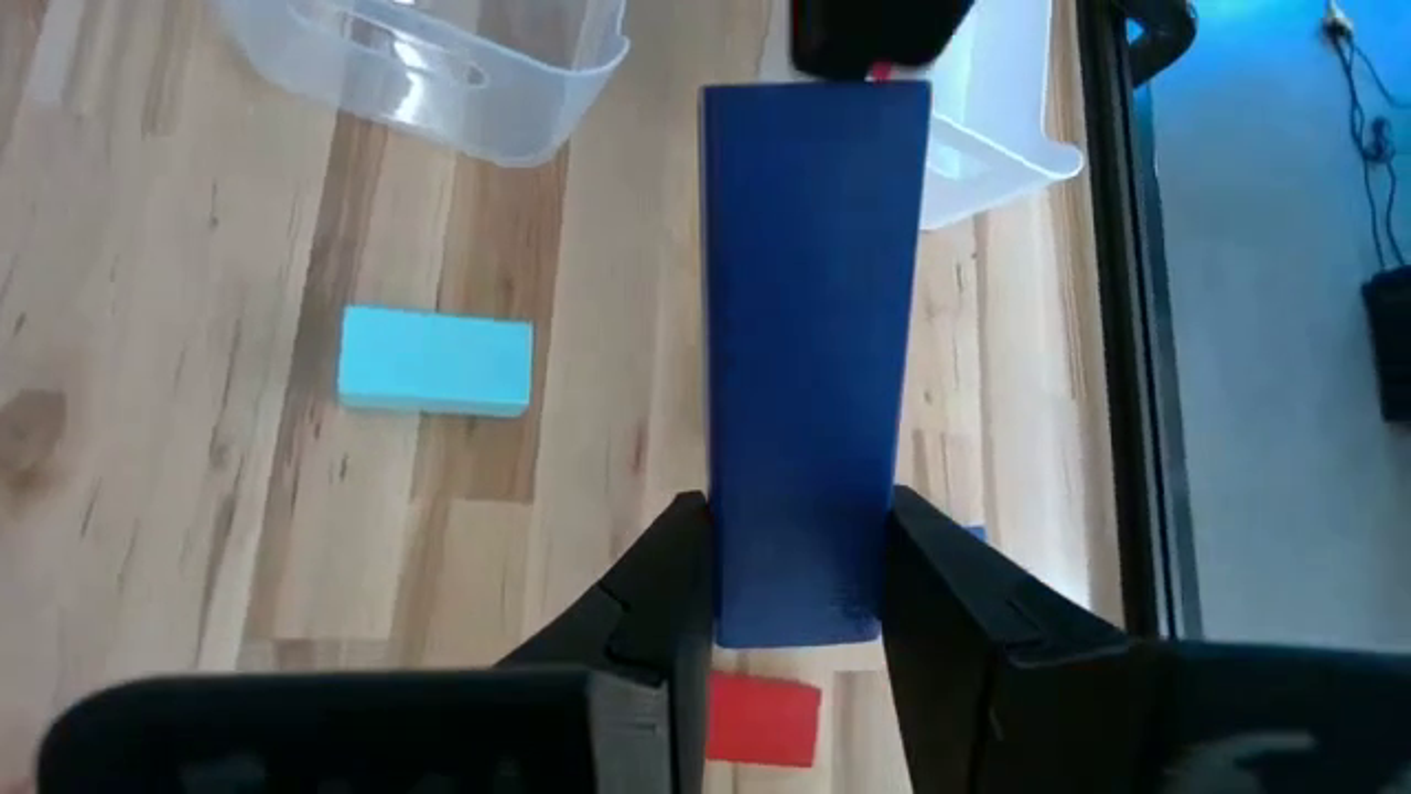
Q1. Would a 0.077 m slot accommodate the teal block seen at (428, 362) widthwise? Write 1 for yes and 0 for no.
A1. 1

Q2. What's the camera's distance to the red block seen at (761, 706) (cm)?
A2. 27.8 cm

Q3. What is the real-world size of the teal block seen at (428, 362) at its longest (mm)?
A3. 61 mm

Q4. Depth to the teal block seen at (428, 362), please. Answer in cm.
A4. 23.7 cm

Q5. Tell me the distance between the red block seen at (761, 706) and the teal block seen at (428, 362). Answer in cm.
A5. 17.8 cm

